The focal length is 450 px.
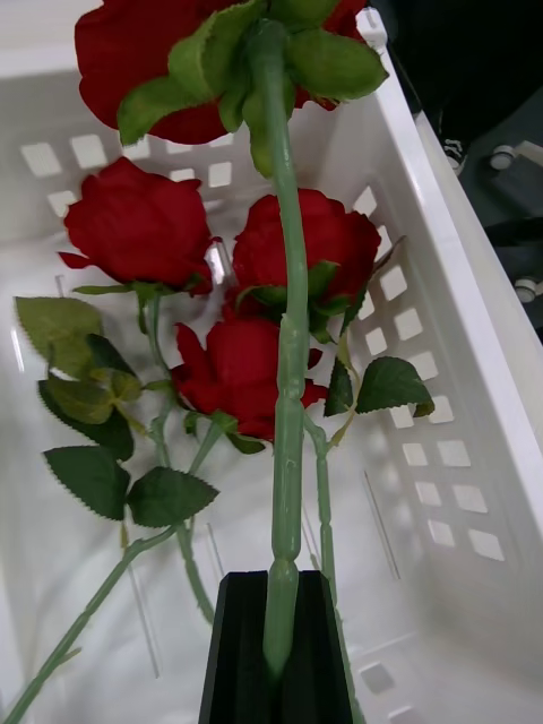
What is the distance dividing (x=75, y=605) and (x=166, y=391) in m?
0.14

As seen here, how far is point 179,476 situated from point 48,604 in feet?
0.37

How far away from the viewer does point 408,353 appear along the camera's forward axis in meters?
0.26

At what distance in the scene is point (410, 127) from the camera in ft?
0.74

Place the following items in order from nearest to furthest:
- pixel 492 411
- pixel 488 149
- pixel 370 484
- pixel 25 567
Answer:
pixel 492 411, pixel 25 567, pixel 370 484, pixel 488 149

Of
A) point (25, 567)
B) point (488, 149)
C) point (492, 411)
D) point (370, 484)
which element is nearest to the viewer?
point (492, 411)

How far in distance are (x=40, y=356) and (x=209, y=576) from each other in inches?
6.62

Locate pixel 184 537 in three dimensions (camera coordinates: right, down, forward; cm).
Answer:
(-4.8, 10.3, 26.1)

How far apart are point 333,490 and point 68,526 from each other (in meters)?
0.16

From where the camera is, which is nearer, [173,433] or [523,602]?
[523,602]

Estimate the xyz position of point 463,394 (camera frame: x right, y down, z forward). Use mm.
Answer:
(100, 16, 224)

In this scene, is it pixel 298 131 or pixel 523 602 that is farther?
pixel 298 131

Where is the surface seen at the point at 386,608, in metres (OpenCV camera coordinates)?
(0.076, 0.154, 0.278)

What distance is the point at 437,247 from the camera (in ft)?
0.72

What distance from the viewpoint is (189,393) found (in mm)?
238

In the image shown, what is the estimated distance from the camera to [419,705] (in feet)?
0.75

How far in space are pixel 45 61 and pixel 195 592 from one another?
28.2cm

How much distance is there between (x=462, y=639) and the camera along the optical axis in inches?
10.43

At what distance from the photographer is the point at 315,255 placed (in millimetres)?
231

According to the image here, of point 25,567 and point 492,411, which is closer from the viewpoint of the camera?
point 492,411

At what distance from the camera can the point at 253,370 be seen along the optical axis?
0.23 m

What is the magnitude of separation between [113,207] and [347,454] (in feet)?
0.67

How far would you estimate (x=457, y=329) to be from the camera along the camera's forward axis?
21.8 centimetres
